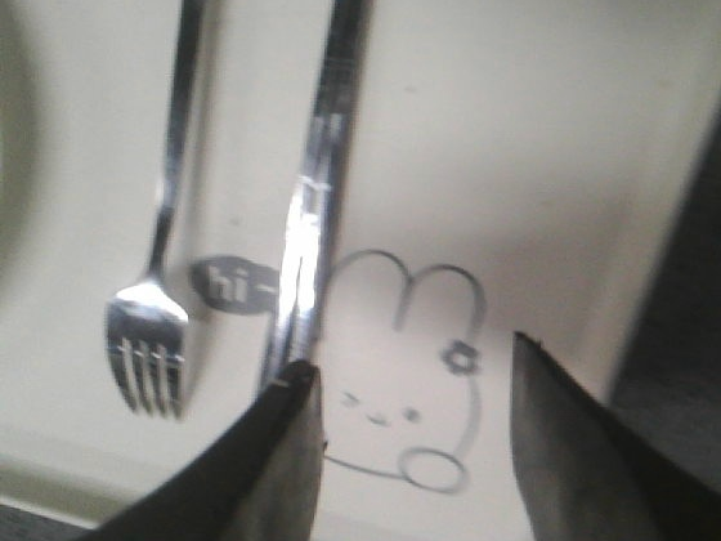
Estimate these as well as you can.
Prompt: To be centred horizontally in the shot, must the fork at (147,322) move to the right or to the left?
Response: right

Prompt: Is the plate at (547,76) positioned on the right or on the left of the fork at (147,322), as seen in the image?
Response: right

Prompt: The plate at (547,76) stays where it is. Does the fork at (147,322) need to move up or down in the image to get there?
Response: up

